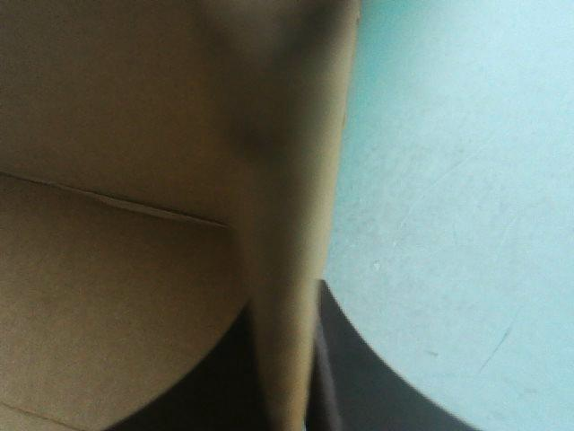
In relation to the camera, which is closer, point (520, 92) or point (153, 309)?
point (153, 309)

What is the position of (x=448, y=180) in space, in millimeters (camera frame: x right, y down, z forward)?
(95, -8, 258)

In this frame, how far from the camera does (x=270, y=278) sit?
0.683 ft

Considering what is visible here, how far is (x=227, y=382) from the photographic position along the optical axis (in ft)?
0.237

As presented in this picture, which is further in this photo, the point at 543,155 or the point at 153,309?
the point at 543,155

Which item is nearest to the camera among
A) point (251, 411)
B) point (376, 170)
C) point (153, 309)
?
point (251, 411)

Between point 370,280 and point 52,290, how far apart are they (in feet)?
0.492

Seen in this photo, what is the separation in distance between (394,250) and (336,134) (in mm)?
79

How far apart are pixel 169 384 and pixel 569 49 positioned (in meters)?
0.326

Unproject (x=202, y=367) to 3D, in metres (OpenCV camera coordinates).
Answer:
(-0.015, 0.030, 0.077)

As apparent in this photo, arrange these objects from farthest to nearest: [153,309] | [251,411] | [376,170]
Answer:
[376,170], [153,309], [251,411]

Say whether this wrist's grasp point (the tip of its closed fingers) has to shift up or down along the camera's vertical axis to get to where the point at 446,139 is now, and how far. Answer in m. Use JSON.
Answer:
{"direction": "up", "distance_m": 0.066}

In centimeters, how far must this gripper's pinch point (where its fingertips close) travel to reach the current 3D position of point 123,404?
9.8

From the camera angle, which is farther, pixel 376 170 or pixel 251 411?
pixel 376 170

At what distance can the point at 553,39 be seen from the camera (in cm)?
31.3

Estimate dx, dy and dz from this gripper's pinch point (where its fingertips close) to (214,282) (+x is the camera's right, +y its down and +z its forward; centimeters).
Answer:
(-3.3, 0.7, 7.7)

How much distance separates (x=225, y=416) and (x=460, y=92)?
278mm

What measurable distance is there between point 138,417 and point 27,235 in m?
0.176

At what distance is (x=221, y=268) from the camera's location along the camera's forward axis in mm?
203

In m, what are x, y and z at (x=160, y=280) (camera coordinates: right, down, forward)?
(-0.056, 0.038, 0.197)

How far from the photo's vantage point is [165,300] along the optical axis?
0.635ft

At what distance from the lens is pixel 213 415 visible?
0.202ft

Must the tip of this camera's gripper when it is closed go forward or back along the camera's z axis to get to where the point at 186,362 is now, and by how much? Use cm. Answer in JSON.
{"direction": "forward", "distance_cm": 6.2}

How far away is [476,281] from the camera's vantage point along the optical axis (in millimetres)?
229

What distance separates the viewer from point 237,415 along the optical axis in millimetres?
62

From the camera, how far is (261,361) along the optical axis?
0.265 ft
